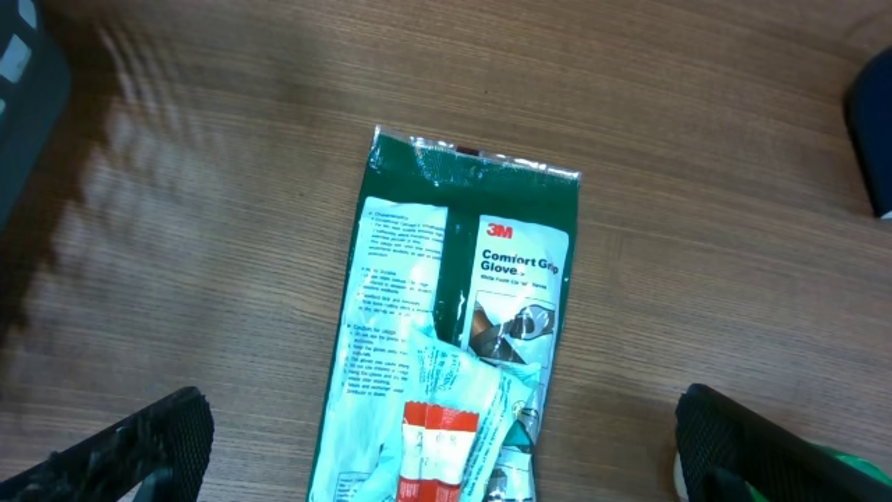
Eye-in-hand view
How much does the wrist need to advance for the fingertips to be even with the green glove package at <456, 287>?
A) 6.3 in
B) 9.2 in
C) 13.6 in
A)
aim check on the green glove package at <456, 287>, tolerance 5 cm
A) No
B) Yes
A)
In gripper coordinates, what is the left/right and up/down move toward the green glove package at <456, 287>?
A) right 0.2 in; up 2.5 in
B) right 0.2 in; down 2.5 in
B)
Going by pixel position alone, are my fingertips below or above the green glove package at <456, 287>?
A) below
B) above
A)
